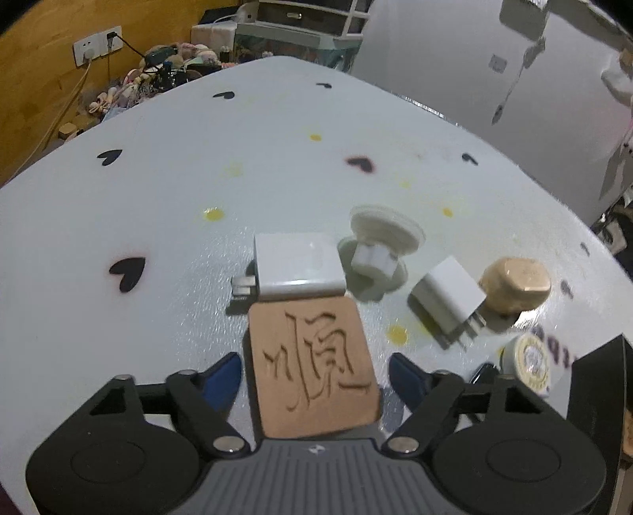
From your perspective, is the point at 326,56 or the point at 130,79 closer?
the point at 130,79

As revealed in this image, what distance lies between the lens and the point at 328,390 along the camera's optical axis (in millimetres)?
146

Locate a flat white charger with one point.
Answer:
[297,267]

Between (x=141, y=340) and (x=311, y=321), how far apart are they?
10.5 cm

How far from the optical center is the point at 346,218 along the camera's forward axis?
23.7 centimetres

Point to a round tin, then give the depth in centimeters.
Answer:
(532, 363), 18.0 centimeters

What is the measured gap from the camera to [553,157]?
2.356 feet

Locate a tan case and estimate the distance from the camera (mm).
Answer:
(514, 283), 188 mm

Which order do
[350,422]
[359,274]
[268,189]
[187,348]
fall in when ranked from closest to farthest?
[350,422] → [187,348] → [359,274] → [268,189]

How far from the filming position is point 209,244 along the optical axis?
0.655ft

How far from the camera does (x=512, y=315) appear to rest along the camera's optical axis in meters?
0.223

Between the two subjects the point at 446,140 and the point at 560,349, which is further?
the point at 446,140

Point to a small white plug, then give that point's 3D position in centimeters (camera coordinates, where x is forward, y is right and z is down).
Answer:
[449,299], at (18.3, 9.0, 0.7)

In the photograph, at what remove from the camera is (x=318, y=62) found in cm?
69.3

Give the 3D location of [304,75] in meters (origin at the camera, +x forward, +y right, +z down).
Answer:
(0.406, -0.018, -0.363)

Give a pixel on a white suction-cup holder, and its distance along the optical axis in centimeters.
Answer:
[378, 246], 18.7 centimeters

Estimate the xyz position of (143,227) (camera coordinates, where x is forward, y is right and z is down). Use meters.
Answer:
(0.196, -0.132, -0.047)

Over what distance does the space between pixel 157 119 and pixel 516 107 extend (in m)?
1.055

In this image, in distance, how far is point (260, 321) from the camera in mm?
157

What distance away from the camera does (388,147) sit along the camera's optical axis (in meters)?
0.315

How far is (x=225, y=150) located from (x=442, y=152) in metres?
0.279

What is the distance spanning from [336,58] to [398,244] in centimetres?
91.0

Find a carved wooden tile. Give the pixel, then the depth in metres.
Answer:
(313, 367), 0.151 metres
